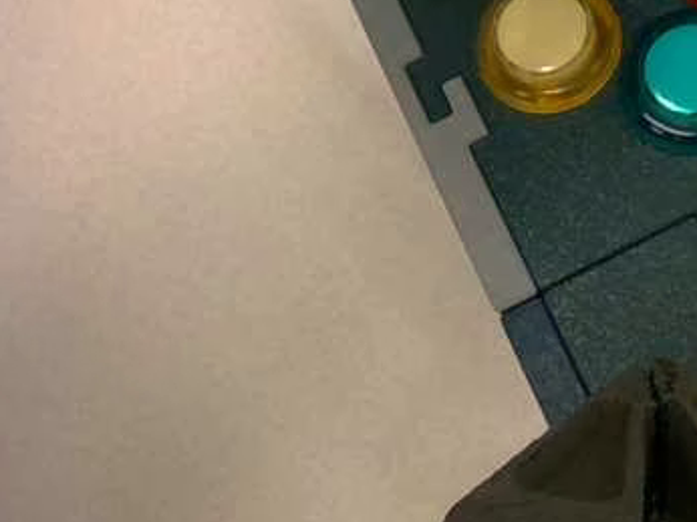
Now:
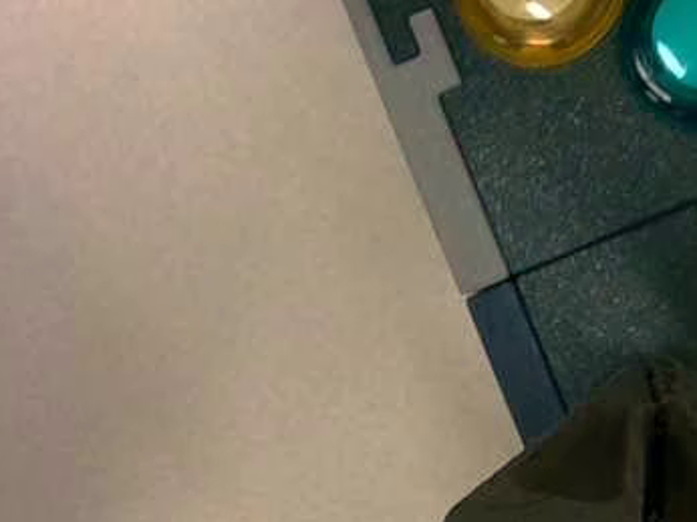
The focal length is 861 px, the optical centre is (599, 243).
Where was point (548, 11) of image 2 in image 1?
[557, 63]
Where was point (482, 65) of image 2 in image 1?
[504, 116]
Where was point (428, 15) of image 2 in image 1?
[457, 81]
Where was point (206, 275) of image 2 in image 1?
[265, 366]
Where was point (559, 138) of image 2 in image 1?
[573, 170]
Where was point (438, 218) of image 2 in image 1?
[472, 248]
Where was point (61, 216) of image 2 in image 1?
[136, 323]
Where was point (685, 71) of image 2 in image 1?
[676, 103]
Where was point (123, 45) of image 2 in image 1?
[196, 170]
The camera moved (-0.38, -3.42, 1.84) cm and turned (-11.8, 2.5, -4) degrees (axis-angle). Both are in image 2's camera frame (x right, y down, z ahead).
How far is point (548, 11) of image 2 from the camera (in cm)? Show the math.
Match in image 1: (557, 63)
Lens distortion: small
Without the rotation = (557, 63) rotated by (11.8, -2.5, 4) degrees = (535, -138)
Disparity in y = -138 - 11 = -149 px
Pixels from centre = -138 - 243 = -381 px
Depth = (focal length × move down - pixels from centre × move ahead) / disparity = (861 × (-3.42) - (-381) × 1.84) / (-149) = (-2944.62 - (-701.04)) / (-149) = -2243.58 / (-149) = 15.1 cm
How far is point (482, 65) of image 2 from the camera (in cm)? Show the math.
Match in image 1: (504, 116)
Lens distortion: small
Without the rotation = (504, 116) rotated by (11.8, -2.5, 4) degrees = (475, -83)
Disparity in y = -83 - 65 = -148 px
Pixels from centre = -83 - 243 = -326 px
Depth = (focal length × move down - pixels from centre × move ahead) / disparity = (861 × (-3.42) - (-326) × 1.84) / (-148) = (-2944.62 - (-599.84)) / (-148) = -2344.78 / (-148) = 15.8 cm
